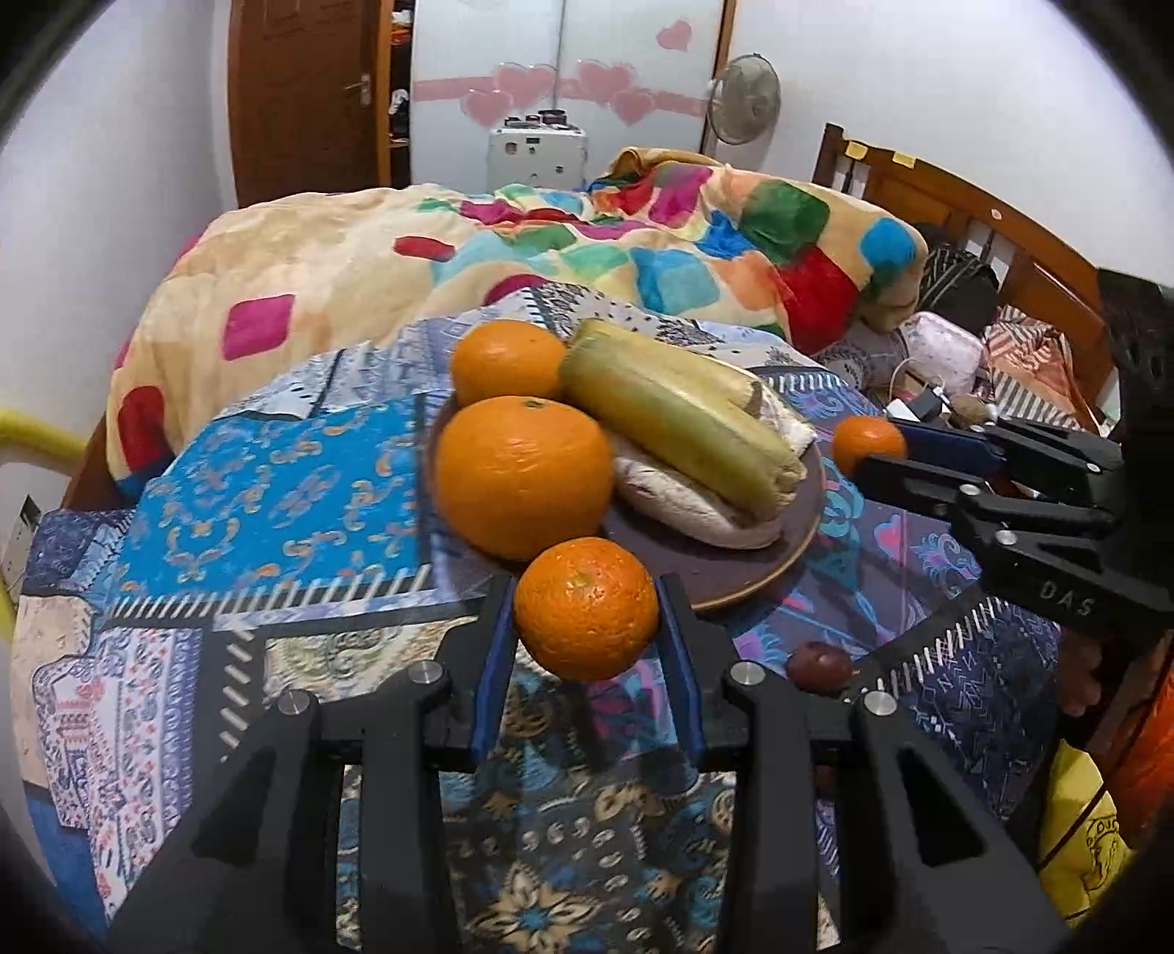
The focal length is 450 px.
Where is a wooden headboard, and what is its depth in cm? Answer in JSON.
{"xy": [886, 173], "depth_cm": 97.9}
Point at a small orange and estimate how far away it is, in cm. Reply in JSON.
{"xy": [585, 601], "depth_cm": 9.9}
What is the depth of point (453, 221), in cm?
62.9
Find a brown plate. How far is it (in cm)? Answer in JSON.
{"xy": [719, 577], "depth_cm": 16.5}
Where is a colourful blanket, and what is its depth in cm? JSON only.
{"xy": [291, 279], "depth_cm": 41.9}
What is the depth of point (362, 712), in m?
0.064
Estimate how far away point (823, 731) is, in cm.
6.2
